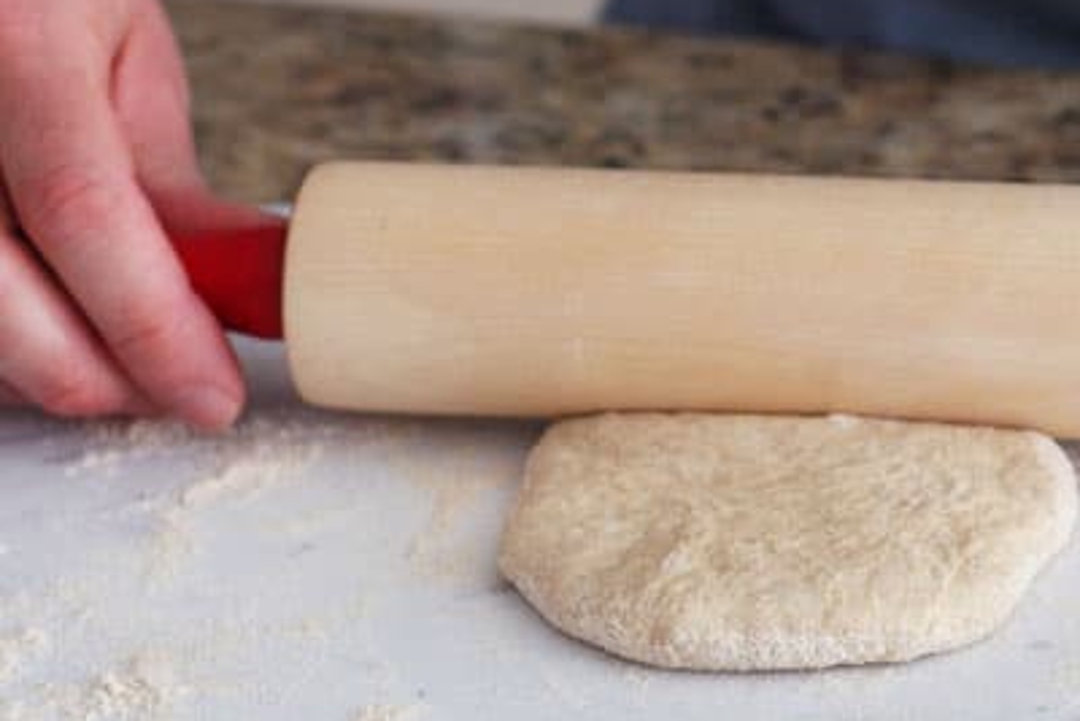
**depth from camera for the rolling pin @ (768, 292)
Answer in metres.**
about 1.202 m

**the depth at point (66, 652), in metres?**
about 1.134 m

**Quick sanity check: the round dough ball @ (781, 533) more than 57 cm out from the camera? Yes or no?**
yes

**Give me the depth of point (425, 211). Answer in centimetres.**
about 123.6 cm

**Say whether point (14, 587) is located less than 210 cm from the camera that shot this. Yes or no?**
yes

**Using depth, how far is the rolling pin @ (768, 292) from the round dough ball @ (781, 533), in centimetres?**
about 9.0 cm

